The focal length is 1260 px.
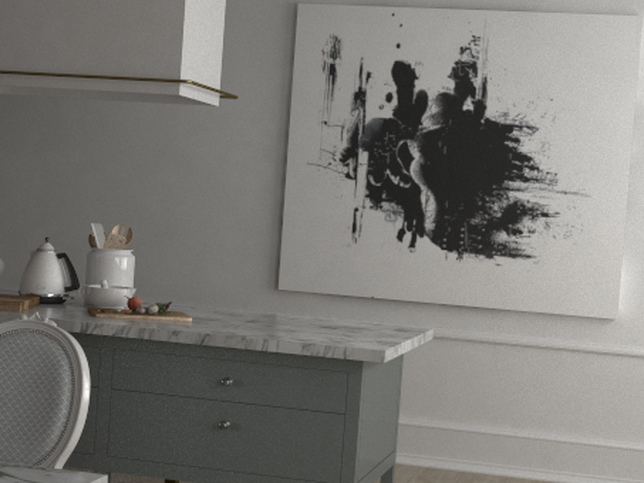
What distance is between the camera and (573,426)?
555 cm

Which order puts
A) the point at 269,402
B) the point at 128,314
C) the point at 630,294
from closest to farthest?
1. the point at 269,402
2. the point at 128,314
3. the point at 630,294

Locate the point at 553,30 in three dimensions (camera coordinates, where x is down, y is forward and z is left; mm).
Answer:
(-923, 5520, -1015)

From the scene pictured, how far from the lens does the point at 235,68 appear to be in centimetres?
593

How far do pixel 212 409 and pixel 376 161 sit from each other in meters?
2.03

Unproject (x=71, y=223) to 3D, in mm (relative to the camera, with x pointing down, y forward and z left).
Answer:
(-84, 6144, 1208)

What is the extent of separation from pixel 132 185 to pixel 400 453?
1798 millimetres

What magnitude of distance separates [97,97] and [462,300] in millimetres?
1872

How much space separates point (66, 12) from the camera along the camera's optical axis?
4414mm

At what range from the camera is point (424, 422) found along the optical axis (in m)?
5.71

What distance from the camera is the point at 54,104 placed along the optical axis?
6.16 metres

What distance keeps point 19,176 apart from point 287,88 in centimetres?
142

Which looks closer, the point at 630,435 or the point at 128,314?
the point at 128,314

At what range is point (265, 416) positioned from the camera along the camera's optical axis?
3958 millimetres

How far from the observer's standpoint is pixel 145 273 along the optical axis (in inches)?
238

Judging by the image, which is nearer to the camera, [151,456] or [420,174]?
[151,456]

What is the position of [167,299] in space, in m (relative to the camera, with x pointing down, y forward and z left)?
(0.28, 6.02, 0.74)

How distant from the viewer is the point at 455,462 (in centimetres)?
565

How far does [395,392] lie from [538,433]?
4.51 ft

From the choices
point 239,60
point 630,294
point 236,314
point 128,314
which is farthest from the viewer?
point 239,60

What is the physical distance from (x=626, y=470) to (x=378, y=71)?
2091 mm

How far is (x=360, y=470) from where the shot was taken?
13.0 feet

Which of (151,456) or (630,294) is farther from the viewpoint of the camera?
(630,294)
